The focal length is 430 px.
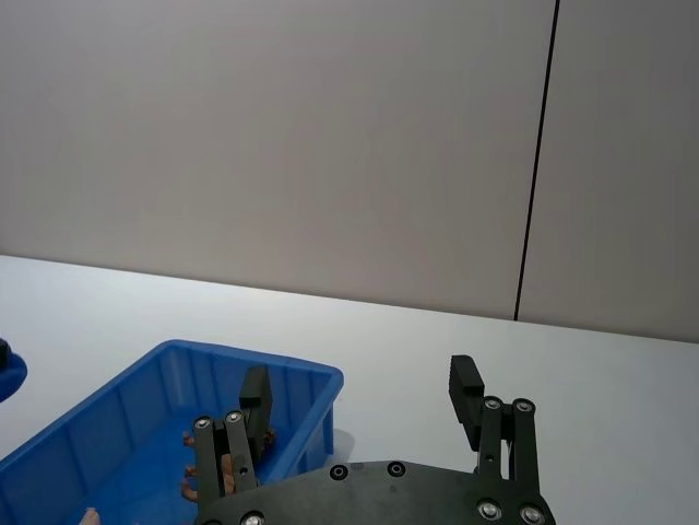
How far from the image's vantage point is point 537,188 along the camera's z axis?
1.701ft

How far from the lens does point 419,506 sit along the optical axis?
98 mm

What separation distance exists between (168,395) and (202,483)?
0.314 m

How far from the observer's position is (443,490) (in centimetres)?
10.1

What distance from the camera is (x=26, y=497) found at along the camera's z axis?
0.904ft

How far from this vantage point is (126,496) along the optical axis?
0.321 meters

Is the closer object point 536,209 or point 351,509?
point 351,509

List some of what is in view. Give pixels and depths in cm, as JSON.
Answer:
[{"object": "blue box", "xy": [121, 410], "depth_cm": 34.6}]

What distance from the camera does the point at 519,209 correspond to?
1.750 feet

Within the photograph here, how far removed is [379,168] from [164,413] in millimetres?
380

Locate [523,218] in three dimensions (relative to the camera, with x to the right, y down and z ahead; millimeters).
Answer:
(221, -56, 536)

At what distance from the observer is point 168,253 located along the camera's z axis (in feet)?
2.376

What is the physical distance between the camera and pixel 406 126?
54.0 centimetres

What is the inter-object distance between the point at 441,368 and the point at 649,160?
0.326 meters

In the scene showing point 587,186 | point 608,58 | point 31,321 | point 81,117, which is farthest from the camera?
point 81,117

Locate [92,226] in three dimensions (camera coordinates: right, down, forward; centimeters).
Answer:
(-45.0, -6.4, 75.5)

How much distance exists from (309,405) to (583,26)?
1.554 ft

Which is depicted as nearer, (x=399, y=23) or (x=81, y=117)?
(x=399, y=23)
